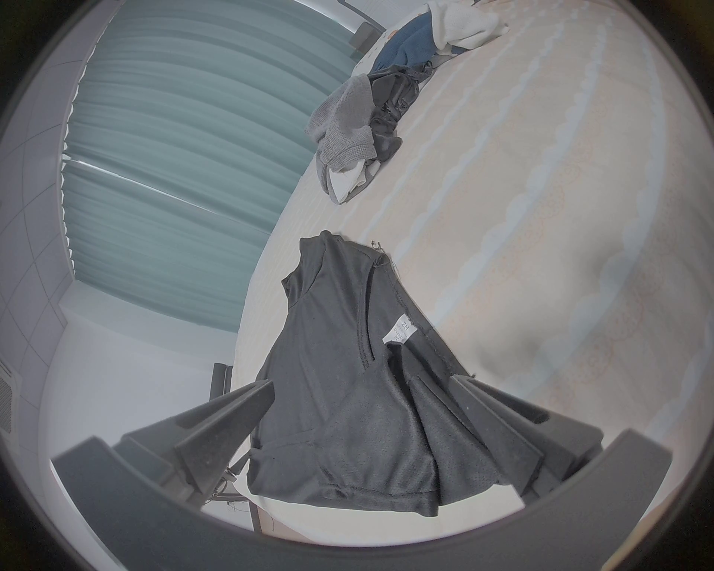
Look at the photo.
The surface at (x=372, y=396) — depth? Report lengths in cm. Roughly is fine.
around 15 cm
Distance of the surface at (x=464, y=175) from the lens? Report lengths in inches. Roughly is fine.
around 6 in
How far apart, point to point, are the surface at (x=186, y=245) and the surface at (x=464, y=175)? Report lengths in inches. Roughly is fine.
around 83 in
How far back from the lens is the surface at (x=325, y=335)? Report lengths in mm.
around 255 mm
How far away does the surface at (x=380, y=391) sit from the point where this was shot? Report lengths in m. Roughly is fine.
around 0.14 m
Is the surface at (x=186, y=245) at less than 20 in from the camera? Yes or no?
no
